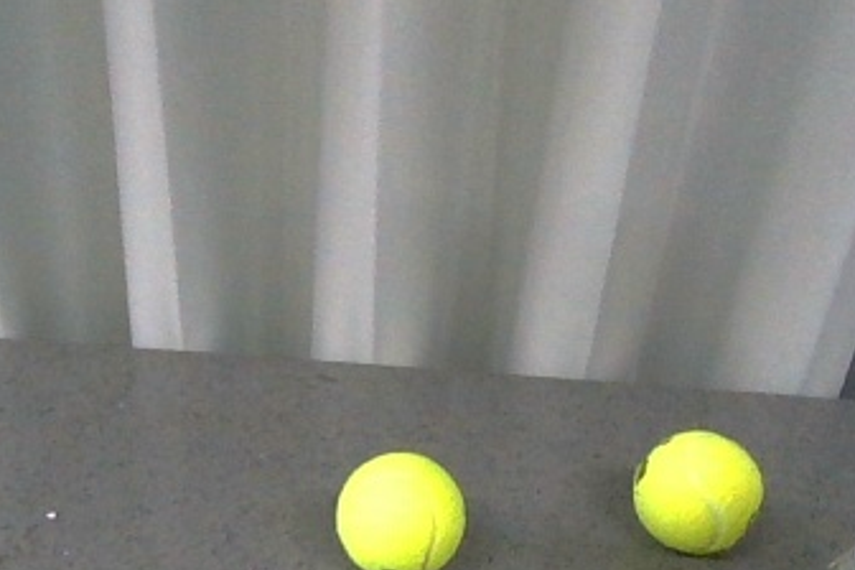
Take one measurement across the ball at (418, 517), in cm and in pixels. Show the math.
Physical size ≈ 6.5 cm
Opposite edges: (337, 517), (464, 517)
Size in the image = 464 − 337 = 127 px
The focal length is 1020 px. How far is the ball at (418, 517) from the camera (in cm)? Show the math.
Distance from the camera = focal length × physical size / size in the image = 1020 × 6.5 / 127 = 52.2 cm
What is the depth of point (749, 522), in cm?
54.8
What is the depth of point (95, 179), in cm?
70.1
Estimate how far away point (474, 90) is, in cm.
65.1
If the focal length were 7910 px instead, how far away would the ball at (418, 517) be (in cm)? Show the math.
Distance from the camera = focal length × physical size / size in the image = 7910 × 6.5 / 127 = 404.8 cm
